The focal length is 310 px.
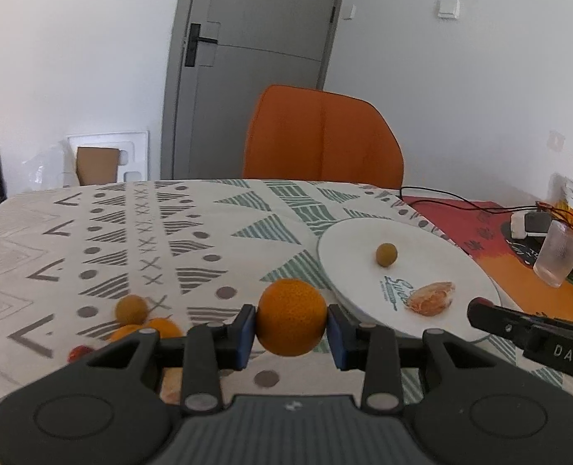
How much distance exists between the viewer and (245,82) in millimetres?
1504

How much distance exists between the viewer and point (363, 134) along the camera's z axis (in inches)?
32.90

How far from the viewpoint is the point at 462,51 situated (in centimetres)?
81.5

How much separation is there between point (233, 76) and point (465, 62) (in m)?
1.127

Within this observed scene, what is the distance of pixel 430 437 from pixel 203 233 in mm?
326

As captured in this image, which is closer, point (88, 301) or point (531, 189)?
point (88, 301)

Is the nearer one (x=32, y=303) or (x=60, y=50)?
(x=32, y=303)

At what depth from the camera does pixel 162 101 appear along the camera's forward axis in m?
1.398

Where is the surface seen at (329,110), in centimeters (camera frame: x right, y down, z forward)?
(11.8, -34.2, 81.2)

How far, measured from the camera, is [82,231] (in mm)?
304

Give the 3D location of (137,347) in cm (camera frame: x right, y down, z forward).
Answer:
(-4.7, 3.5, 8.4)

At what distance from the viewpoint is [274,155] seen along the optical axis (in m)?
0.716

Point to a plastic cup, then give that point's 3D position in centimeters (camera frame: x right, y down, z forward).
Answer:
(557, 253), at (47.1, 3.4, 38.3)

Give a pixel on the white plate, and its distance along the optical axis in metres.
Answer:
(440,260), 0.344 metres

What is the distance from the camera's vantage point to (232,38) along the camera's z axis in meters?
1.351

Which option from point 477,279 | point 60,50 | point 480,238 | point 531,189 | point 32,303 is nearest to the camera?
point 32,303

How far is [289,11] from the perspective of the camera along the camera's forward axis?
4.491 ft

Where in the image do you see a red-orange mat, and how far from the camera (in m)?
[482,231], 0.539 m

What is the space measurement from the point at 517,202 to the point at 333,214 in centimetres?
67.3

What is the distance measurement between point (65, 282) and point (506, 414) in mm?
312

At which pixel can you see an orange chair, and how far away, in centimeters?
(320, 135), 81.3 centimeters
